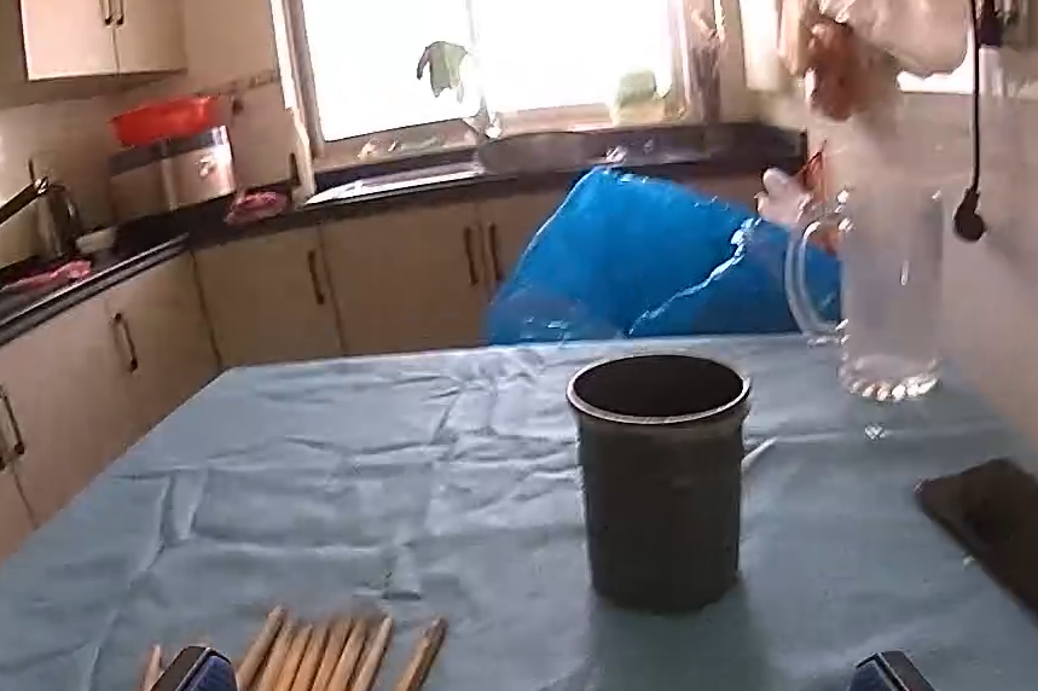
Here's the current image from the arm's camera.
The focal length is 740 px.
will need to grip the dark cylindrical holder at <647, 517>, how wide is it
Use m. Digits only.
0.070
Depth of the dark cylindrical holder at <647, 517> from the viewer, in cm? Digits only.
31.7
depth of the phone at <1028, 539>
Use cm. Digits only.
32.7
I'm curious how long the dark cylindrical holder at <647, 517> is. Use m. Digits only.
0.124
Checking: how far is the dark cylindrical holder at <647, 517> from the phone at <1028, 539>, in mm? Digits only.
212
